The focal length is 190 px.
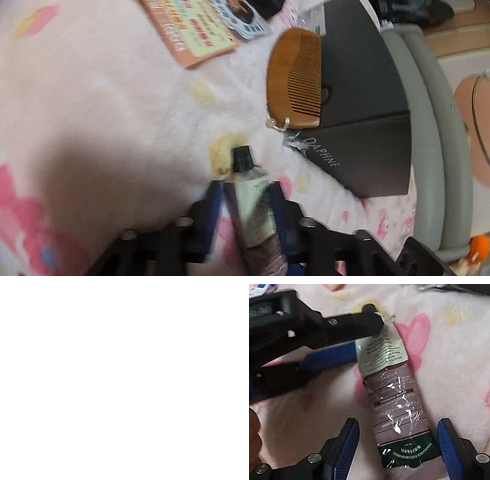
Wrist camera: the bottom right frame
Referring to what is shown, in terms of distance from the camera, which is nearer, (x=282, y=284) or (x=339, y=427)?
(x=339, y=427)

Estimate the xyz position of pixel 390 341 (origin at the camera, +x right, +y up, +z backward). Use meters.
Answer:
(0.015, 0.029, -0.133)

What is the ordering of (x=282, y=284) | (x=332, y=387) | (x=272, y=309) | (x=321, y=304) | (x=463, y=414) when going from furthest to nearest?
(x=282, y=284), (x=321, y=304), (x=332, y=387), (x=463, y=414), (x=272, y=309)

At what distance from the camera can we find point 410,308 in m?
0.140

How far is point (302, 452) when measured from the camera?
0.153 metres

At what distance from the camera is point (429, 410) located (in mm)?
109

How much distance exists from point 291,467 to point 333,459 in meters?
0.022

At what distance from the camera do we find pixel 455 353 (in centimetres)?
10.8

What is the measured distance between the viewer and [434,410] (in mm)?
106

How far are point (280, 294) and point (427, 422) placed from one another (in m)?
0.105

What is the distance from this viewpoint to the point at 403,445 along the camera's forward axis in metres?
0.107

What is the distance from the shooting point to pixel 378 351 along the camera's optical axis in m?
0.134

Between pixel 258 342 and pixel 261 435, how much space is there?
162 mm

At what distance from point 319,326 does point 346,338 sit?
0.076ft

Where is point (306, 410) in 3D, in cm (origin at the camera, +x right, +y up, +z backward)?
(-5.8, -2.6, -16.5)

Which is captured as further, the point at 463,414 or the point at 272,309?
the point at 463,414

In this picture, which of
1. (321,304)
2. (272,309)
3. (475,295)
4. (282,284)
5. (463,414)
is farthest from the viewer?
(282,284)

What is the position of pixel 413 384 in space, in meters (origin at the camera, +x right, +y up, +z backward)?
(0.028, -0.001, -0.118)

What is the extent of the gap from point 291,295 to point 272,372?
0.296 ft

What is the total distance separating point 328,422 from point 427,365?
0.090 metres

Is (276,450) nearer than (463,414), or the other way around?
(463,414)

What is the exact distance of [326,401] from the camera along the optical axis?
0.157 meters

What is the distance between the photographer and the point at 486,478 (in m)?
0.056
